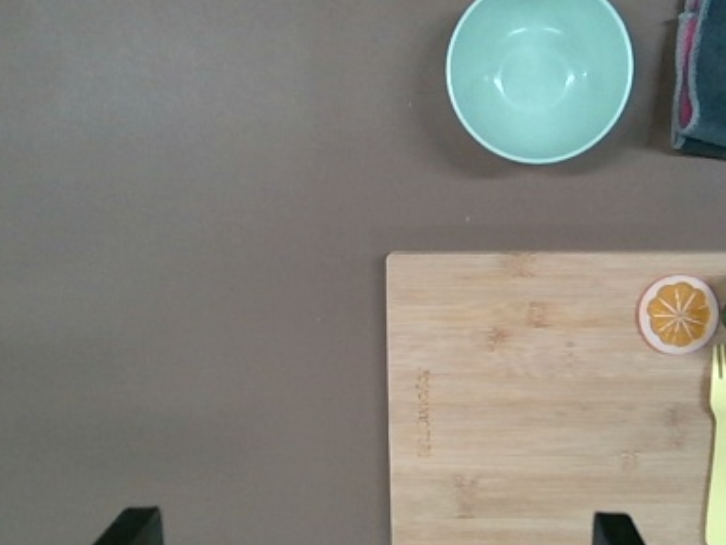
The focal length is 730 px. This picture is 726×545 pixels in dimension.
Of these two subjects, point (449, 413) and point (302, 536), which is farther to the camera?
point (302, 536)

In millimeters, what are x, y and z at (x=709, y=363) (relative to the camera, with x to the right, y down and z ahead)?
(253, 66, 511)

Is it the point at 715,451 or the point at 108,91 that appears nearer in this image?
the point at 715,451

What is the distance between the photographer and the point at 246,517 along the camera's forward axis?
1.966ft

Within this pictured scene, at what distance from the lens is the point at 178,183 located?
1.867 ft

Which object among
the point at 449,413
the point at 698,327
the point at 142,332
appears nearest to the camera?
the point at 698,327

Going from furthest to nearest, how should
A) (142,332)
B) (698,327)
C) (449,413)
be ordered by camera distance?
1. (142,332)
2. (449,413)
3. (698,327)

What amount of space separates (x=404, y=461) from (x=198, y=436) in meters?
0.166

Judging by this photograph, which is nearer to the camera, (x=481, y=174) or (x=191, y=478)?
(x=481, y=174)

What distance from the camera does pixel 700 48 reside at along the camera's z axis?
0.476 m

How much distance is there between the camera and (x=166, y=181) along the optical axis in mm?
570

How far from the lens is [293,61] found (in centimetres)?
54.2

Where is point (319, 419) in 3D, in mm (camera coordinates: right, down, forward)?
(-33, 115, 578)

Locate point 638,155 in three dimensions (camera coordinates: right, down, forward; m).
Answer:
(0.200, -0.085, 0.512)

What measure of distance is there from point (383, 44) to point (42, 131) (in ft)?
0.888

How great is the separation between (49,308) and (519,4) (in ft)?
1.395

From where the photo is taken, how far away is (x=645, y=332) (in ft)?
1.680

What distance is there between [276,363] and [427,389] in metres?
0.120

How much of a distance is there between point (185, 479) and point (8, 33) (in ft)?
1.218

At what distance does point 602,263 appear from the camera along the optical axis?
1.685ft

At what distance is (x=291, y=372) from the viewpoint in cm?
57.6

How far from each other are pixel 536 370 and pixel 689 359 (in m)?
0.111

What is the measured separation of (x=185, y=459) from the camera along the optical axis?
60.0cm
